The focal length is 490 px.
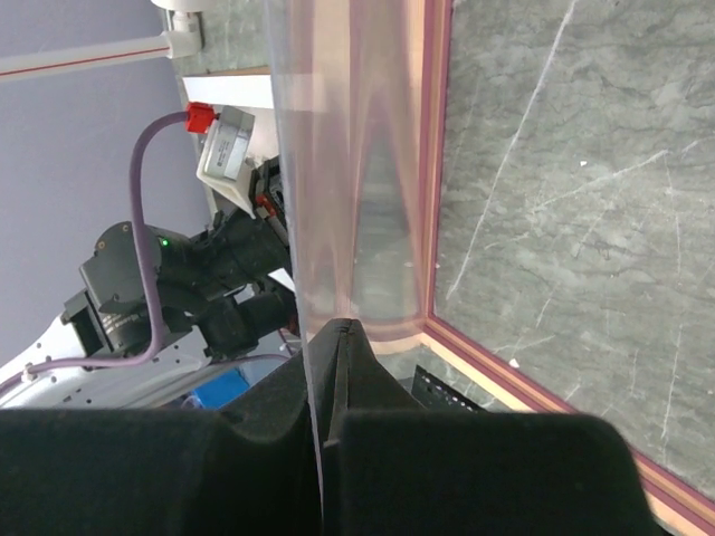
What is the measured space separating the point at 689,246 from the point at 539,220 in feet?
0.305

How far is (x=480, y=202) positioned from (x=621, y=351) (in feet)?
0.464

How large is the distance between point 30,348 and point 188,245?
0.194m

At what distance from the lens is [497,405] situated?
1.447 feet

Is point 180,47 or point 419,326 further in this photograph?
point 180,47

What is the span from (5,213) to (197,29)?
1.348 feet

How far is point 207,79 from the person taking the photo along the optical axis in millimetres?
677

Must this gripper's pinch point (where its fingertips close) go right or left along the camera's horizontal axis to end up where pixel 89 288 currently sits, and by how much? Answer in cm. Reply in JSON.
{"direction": "left", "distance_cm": 18.1}

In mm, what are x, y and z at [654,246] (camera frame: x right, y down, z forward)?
(170, -12, 275)

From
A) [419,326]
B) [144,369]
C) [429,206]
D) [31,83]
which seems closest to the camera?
[429,206]

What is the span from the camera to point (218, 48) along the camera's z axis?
2.061 ft

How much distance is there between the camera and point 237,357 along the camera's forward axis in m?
0.686

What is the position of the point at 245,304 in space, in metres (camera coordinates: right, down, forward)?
(-0.167, 0.054, 0.721)

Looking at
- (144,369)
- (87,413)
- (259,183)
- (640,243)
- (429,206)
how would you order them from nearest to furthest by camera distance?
1. (87,413)
2. (640,243)
3. (259,183)
4. (429,206)
5. (144,369)

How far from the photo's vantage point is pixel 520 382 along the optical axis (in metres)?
0.399

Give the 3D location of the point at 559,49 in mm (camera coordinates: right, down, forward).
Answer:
(116, -126, 277)

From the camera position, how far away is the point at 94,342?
0.414m

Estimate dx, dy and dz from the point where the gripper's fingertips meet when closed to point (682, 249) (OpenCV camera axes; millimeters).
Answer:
(183, -28, 114)

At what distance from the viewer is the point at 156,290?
1.125ft

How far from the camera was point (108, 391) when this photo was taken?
58.3 centimetres

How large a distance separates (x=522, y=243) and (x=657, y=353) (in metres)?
0.110

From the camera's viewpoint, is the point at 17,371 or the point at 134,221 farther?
the point at 17,371

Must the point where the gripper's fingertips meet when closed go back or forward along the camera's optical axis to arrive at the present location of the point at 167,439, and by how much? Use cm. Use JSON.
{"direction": "back", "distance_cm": 11.7}

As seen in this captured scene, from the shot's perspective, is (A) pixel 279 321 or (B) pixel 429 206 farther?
(A) pixel 279 321

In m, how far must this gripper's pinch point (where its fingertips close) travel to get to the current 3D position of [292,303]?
0.599

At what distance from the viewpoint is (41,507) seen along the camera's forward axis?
0.097 ft

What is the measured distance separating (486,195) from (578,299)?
0.322 feet
